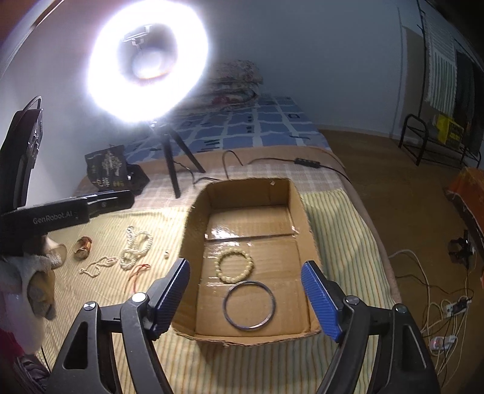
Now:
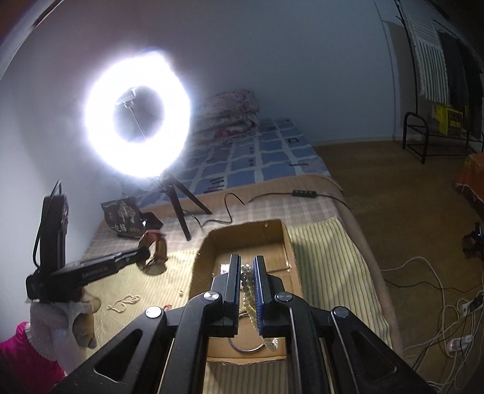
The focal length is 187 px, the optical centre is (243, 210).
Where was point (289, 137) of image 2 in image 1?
[289, 112]
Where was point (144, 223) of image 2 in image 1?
[129, 177]
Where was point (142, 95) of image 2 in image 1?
[155, 33]
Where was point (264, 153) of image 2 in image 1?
[263, 123]
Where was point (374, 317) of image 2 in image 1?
[384, 295]
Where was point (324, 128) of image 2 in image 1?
[323, 113]
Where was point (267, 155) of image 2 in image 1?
[266, 125]
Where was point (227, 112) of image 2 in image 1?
[229, 79]
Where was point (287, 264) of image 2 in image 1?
[293, 229]
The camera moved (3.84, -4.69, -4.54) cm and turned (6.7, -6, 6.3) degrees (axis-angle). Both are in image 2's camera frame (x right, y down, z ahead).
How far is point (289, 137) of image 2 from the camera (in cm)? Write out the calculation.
Same point in image 1: (289, 112)
Lens distortion: too large to triangulate
Depth ≈ 101.5 cm
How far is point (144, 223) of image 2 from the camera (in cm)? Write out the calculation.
Same point in image 1: (129, 177)
Lens distortion: too large to triangulate
Depth ≈ 51.1 cm
